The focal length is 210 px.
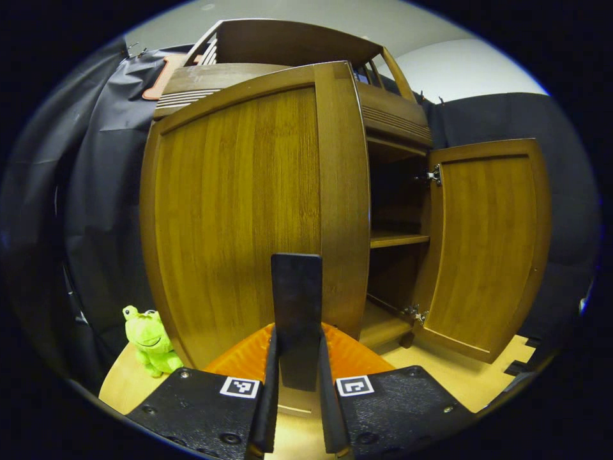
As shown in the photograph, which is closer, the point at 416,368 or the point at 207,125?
the point at 416,368

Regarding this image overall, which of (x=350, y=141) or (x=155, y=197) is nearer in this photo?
(x=350, y=141)

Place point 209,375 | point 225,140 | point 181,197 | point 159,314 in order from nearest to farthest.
point 209,375
point 225,140
point 181,197
point 159,314

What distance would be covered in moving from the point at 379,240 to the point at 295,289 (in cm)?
27.9

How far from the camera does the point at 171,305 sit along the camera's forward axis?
0.660ft

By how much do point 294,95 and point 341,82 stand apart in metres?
0.041

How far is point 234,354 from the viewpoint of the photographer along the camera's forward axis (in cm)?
8.5

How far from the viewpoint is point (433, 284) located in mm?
385

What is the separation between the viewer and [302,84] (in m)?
0.127

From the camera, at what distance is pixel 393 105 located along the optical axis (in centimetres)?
32.1

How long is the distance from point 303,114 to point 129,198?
23.24 inches

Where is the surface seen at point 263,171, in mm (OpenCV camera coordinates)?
(-32, -51, 147)

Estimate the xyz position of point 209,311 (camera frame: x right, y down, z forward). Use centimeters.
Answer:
(-10.1, 9.7, 18.0)

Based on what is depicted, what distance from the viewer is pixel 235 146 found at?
15.1 centimetres

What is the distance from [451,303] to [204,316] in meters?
0.463

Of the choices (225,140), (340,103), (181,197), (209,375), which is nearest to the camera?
(209,375)

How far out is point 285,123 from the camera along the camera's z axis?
14.0 centimetres

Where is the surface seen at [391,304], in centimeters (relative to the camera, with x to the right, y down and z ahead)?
(25.7, 25.1, 53.9)

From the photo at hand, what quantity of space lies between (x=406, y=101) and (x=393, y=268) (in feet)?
1.618

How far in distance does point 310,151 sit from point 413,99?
18.69 inches

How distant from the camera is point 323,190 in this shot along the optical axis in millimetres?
134

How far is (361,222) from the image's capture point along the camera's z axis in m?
0.132

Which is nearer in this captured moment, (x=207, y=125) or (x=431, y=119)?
(x=207, y=125)
